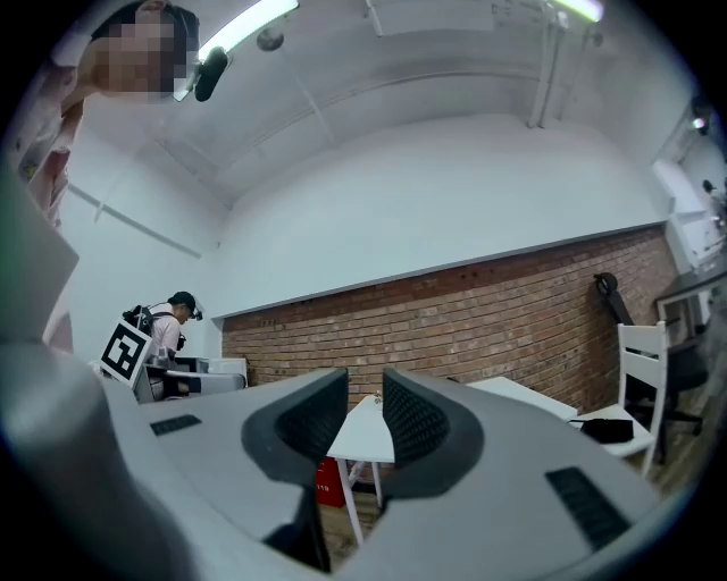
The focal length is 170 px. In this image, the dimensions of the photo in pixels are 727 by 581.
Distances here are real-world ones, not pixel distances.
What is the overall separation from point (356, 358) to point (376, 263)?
23.93 inches

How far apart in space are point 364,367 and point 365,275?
1.879 feet

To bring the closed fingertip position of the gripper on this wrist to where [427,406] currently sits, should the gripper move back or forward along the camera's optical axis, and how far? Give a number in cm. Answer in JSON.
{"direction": "back", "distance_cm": 4.0}

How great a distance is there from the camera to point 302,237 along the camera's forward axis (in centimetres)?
128.8

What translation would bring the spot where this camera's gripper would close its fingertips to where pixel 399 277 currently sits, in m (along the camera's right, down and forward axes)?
(0.209, -0.114, 0.896)

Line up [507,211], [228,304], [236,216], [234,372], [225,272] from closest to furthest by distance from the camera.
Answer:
1. [507,211]
2. [234,372]
3. [228,304]
4. [225,272]
5. [236,216]

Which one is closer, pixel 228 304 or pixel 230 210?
pixel 228 304

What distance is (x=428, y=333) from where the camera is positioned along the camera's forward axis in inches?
37.46

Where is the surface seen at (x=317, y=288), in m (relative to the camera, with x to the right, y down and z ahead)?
(-0.317, 0.007, 1.106)

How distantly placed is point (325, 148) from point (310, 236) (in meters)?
1.26

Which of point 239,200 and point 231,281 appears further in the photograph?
point 239,200

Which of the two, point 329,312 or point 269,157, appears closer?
point 329,312

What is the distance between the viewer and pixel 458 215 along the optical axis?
95.4 cm

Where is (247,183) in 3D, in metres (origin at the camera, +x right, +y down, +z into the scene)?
(-1.590, -1.408, 1.814)

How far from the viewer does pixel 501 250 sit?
81.6 cm

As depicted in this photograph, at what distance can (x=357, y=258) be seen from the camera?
1.08 metres

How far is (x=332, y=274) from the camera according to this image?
3.623 ft

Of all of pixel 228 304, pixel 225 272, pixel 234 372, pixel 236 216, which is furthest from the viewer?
pixel 236 216

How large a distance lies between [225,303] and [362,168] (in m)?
1.82

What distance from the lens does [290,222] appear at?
54.96 inches

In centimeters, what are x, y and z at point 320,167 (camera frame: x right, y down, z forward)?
(-46.1, -125.3, 153.1)

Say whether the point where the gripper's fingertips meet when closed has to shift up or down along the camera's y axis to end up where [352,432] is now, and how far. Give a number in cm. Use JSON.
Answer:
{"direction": "down", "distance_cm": 47.3}

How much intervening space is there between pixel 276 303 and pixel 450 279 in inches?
48.57

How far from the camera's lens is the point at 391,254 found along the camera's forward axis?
1.02 m

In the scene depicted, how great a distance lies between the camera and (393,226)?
106.8 centimetres

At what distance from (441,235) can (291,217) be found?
4.139 ft

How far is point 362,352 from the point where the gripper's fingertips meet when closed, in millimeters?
997
